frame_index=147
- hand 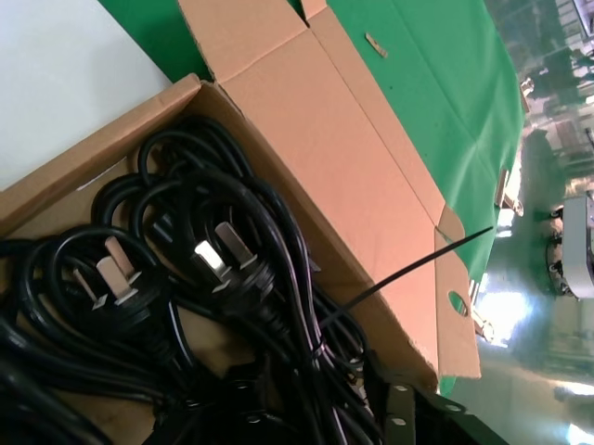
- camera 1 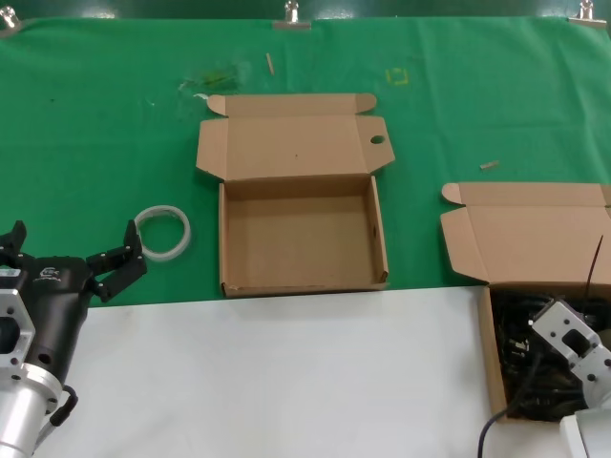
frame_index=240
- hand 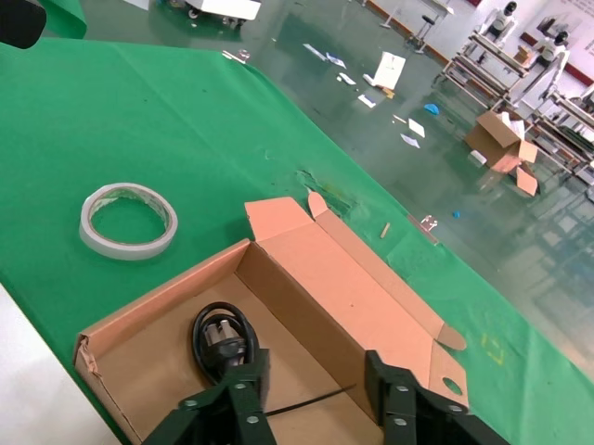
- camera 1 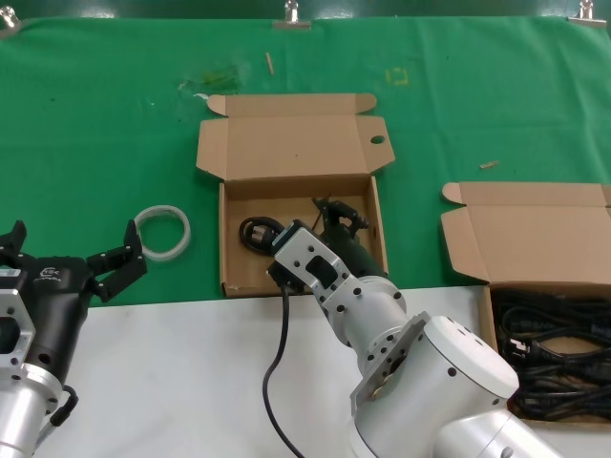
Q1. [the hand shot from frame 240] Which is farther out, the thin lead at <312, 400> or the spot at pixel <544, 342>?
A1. the spot at pixel <544, 342>

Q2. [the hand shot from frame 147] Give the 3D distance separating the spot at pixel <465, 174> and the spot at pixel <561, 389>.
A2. 122.8 inches

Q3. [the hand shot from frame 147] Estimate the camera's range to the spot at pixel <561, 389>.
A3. 106.0 inches

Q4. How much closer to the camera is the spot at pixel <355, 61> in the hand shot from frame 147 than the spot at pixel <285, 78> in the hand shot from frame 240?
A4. 96.5 inches

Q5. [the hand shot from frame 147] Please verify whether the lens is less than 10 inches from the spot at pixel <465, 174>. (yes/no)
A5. no

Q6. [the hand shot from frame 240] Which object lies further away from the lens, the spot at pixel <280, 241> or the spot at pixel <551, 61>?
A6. the spot at pixel <551, 61>

